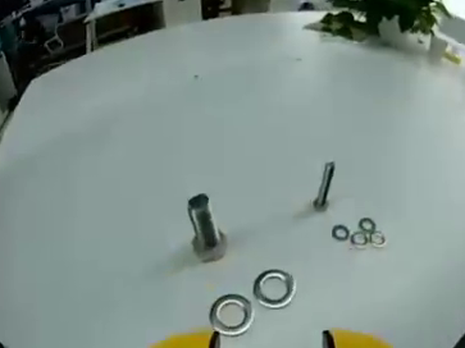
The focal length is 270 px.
How much is the width of the washer @ column 273, row 274? Roughly is fine.
3 cm.

How far from the washer @ column 273, row 274 is the potted plant @ column 396, row 5? Roughly is fine.
82 cm.

In terms of depth, which comes first from the camera: the washer @ column 273, row 274 or the potted plant @ column 396, row 5?
The washer.

